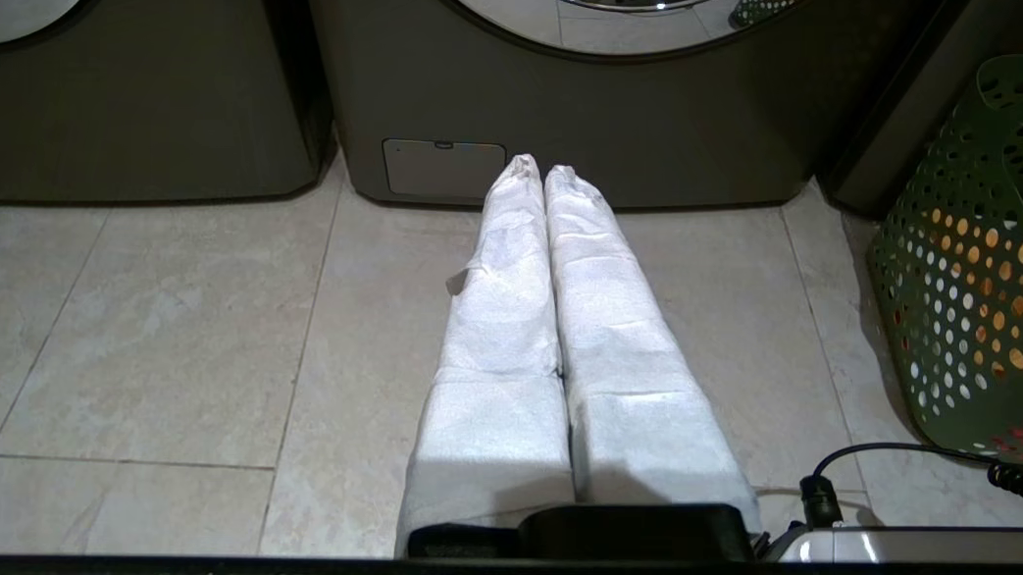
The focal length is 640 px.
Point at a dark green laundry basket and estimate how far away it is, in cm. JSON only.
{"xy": [996, 328], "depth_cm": 60.1}
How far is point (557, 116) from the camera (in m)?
0.774
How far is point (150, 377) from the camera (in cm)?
78.1
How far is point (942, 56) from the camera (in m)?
0.721
